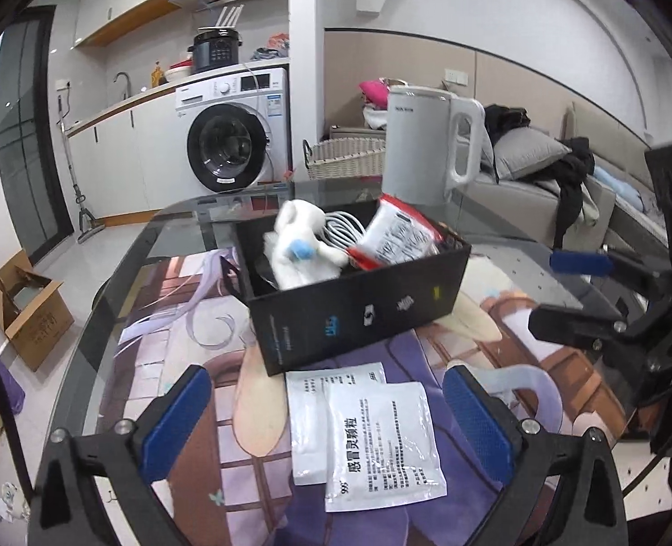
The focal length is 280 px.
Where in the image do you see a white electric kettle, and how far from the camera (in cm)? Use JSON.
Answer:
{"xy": [427, 145], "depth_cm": 43.7}

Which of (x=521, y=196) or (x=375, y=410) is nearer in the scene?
(x=375, y=410)

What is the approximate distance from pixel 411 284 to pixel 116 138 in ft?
6.698

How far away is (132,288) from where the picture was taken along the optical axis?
279 mm

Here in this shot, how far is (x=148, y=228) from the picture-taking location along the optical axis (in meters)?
0.439

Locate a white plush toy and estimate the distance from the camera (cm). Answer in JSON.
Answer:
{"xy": [298, 247], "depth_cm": 18.0}

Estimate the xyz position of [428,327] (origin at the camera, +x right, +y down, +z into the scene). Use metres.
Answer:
(0.082, 0.048, 0.233)

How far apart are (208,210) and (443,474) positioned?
0.548m

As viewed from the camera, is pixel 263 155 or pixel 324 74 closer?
pixel 263 155

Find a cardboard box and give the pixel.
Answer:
(23, 306)

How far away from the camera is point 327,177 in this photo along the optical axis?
1105mm

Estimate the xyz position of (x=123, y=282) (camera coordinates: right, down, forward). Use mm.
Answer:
(-285, 9, 291)

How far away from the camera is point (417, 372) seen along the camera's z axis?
195mm

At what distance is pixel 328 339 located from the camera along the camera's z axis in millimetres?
192

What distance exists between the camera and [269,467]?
0.437 ft

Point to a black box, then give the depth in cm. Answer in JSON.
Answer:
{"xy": [355, 311], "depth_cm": 18.9}

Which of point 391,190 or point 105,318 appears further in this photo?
point 391,190

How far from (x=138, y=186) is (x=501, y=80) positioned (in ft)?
8.624

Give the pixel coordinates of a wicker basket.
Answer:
(342, 158)

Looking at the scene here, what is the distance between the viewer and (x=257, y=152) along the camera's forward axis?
1.192 meters

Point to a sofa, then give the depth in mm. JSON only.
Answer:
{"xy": [554, 191], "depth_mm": 1105}

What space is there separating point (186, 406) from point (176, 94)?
1.617 m

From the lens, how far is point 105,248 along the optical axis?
1349 mm
